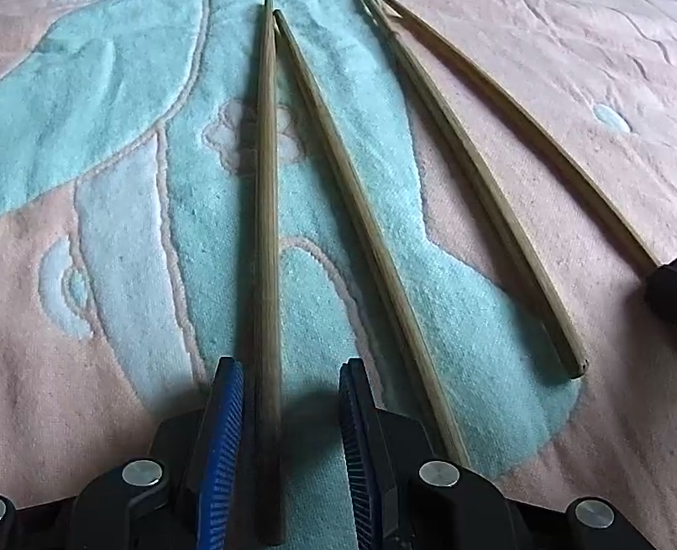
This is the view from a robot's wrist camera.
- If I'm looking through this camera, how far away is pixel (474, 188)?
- 17.9cm
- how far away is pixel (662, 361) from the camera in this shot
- 14.8cm
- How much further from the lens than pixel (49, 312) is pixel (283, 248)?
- 2.5cm
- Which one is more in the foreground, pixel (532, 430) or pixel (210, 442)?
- pixel (210, 442)
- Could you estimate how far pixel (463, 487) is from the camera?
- 7.6cm
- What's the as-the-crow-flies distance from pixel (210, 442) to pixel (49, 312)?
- 8.0cm
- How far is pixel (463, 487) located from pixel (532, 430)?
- 6.6cm
